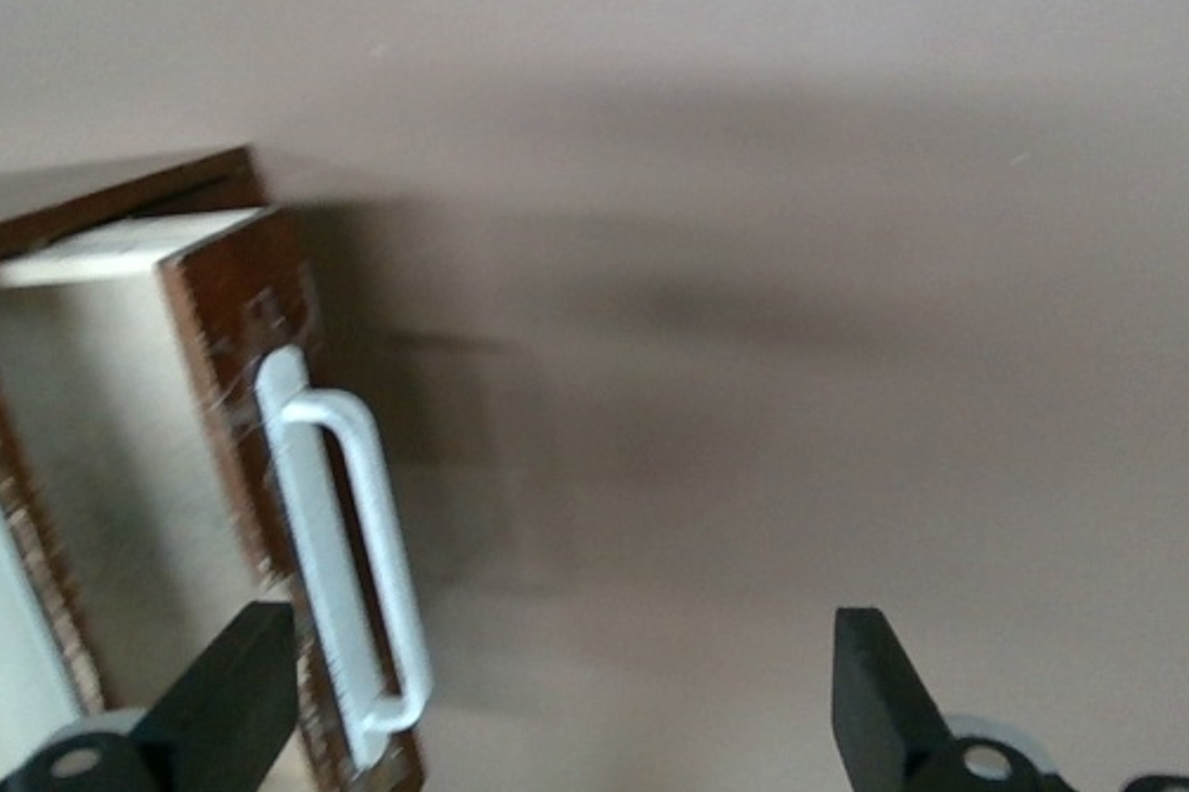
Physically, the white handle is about 18.0 centimeters in length.
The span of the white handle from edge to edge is 4.3 centimeters.
